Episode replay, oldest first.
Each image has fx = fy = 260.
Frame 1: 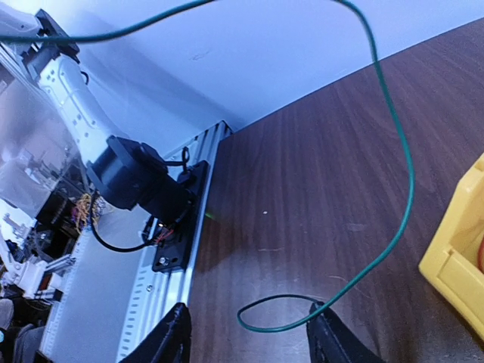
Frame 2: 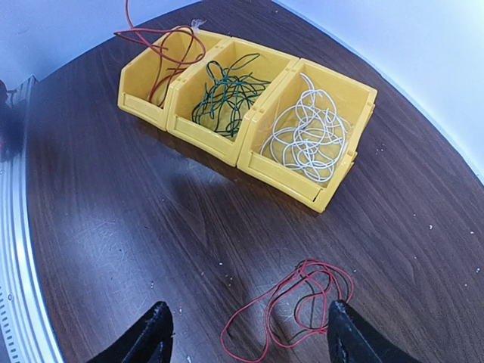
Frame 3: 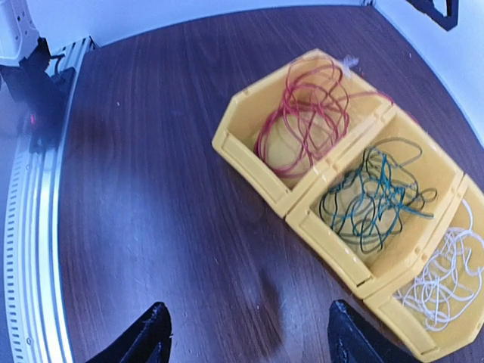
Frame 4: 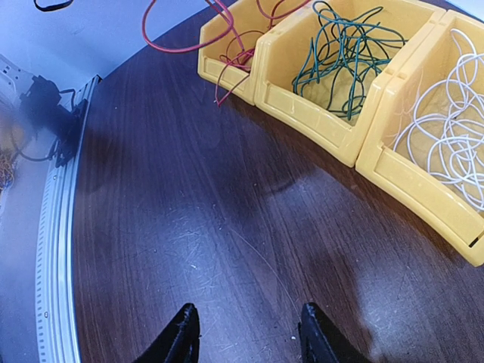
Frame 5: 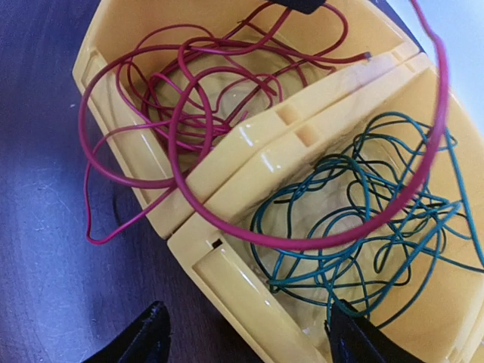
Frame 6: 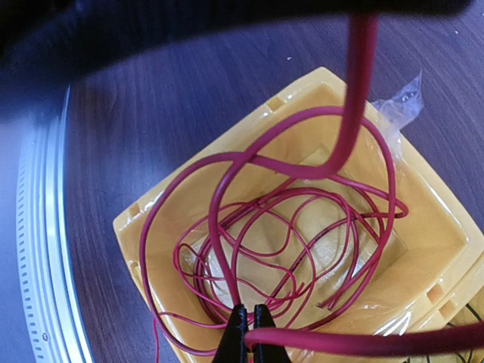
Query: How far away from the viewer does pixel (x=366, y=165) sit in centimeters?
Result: 14.4
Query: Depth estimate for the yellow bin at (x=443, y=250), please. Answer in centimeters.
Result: 9.4
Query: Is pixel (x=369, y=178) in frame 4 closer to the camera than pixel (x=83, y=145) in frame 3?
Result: yes
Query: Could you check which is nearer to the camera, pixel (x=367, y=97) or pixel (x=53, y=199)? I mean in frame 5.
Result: pixel (x=367, y=97)
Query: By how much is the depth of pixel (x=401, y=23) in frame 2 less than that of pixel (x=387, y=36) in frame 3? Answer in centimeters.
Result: 7.8
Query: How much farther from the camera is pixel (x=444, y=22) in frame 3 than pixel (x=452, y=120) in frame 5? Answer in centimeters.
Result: 2.8
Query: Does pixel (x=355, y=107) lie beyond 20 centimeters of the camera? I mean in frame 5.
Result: no
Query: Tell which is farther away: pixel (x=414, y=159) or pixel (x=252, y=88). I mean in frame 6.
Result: pixel (x=252, y=88)
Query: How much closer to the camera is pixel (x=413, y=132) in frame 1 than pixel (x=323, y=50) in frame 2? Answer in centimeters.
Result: 24.0
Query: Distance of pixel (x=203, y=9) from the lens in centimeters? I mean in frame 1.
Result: 35.5
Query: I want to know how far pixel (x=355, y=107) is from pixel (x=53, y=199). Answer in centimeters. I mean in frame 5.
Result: 17.3
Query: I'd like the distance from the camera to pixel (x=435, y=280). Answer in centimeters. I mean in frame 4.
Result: 14.2
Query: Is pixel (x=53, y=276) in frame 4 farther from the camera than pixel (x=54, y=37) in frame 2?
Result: no
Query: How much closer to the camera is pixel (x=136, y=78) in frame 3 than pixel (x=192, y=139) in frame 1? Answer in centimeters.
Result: 17.2
